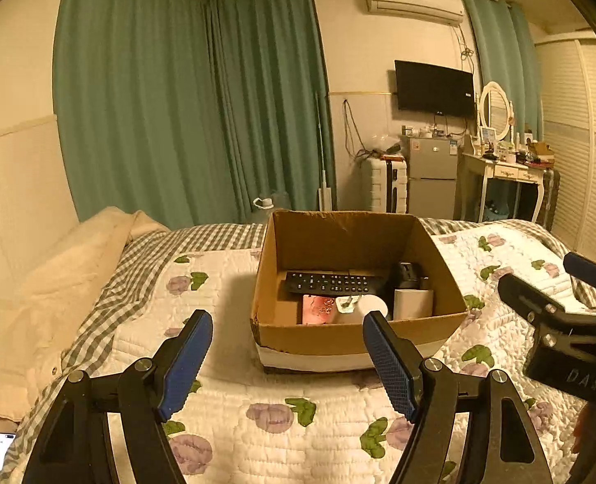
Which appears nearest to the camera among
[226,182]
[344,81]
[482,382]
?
[482,382]

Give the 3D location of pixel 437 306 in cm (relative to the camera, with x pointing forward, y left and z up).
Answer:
(27.1, -17.2, -7.8)

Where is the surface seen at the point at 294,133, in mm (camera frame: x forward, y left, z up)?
(2013, 21, 915)

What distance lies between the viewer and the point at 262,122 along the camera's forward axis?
6.545 ft

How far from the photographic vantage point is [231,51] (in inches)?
67.44

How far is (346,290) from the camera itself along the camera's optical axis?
0.345 m

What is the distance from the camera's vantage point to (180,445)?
0.152 m

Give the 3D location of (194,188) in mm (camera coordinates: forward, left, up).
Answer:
(1559, 683, 358)

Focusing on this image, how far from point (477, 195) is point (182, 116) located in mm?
2261

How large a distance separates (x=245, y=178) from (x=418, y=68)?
1.794 meters

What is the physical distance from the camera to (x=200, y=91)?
1.562 meters

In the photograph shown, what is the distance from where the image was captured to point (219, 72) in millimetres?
1747

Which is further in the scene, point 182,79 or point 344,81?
point 344,81

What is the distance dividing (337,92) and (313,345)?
2.065 m

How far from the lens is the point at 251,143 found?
2.073m

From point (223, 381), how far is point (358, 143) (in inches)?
79.50

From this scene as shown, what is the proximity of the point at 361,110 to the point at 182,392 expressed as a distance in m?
2.134

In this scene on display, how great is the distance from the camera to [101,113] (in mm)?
757

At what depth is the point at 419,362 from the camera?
75 mm

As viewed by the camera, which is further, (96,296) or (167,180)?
(167,180)

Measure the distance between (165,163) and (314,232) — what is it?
4.079 feet

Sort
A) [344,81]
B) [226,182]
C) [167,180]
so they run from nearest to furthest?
[167,180] → [344,81] → [226,182]
